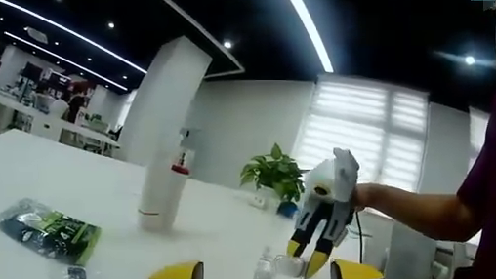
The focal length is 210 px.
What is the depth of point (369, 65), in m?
2.360
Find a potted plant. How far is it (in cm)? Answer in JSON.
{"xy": [275, 174], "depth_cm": 115.2}
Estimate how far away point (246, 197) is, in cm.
138.5
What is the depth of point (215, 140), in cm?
334.0
